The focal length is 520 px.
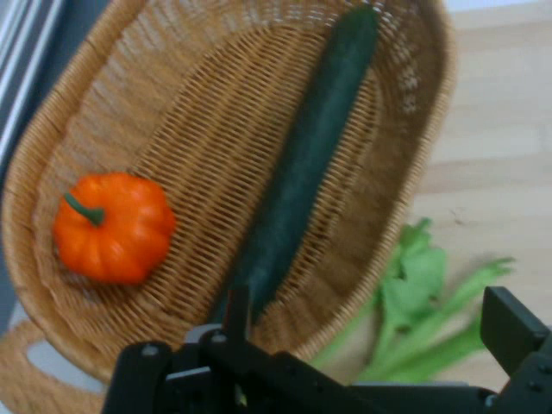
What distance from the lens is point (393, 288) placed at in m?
0.352

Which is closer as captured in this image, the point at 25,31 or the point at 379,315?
the point at 379,315

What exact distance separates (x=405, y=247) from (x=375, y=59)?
159mm

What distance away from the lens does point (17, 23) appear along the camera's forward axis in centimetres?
58.0

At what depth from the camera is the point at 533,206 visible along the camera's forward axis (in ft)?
1.224

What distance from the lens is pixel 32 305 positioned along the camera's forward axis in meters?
0.329

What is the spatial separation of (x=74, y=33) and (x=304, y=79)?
0.393 meters

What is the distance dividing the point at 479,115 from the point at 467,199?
2.87 inches

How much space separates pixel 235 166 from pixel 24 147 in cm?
14.8

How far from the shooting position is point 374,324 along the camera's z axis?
355 mm

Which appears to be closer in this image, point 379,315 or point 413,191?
point 413,191

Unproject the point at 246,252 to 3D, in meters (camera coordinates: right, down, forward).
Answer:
(-0.020, 0.031, 0.352)

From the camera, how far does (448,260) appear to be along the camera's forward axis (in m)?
0.366

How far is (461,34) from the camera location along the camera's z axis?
0.439 meters

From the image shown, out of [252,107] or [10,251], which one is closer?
[10,251]

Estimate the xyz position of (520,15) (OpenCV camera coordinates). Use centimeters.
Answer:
(20.3, -15.9, 43.8)

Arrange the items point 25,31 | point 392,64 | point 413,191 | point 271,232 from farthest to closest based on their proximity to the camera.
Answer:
point 25,31 → point 392,64 → point 271,232 → point 413,191

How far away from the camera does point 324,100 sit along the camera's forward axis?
37.5 centimetres

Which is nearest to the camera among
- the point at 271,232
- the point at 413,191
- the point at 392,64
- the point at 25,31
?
the point at 413,191

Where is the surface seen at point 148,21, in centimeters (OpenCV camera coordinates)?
(-10.3, -15.1, 42.6)

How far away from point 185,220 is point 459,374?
21.9 centimetres

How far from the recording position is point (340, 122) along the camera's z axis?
0.375 metres

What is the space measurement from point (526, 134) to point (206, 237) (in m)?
0.252
